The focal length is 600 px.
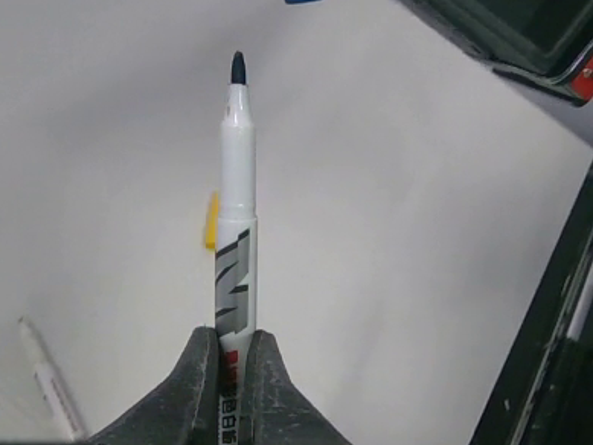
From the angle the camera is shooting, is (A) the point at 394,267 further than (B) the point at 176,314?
Yes

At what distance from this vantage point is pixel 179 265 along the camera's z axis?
0.37 meters

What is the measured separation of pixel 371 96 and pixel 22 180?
0.29 meters

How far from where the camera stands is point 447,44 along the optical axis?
60.7cm

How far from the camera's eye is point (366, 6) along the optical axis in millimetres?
594

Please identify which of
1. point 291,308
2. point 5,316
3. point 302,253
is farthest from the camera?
point 302,253

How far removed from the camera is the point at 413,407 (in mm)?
375

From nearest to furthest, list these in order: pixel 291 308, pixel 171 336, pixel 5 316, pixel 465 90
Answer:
pixel 5 316
pixel 171 336
pixel 291 308
pixel 465 90

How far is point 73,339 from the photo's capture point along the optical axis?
32.0 centimetres

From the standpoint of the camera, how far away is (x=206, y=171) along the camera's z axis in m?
0.42

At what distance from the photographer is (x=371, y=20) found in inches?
23.01

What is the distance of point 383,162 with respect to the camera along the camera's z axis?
485 millimetres

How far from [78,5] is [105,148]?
0.14m

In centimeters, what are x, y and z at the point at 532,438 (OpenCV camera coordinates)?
(15.6, 14.3, 39.0)

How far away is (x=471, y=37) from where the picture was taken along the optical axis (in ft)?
0.56

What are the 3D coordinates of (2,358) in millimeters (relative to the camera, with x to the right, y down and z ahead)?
(-155, 72, 300)

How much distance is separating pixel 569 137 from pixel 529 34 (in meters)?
0.49

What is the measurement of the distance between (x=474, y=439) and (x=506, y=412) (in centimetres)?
3.7

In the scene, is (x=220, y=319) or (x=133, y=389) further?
(x=133, y=389)

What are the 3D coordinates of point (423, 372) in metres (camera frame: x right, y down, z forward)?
(0.083, 0.099, 0.392)

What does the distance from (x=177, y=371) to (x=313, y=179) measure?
34.7 centimetres

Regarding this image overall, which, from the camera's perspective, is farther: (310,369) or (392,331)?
(392,331)

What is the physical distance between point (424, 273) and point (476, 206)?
0.09 m
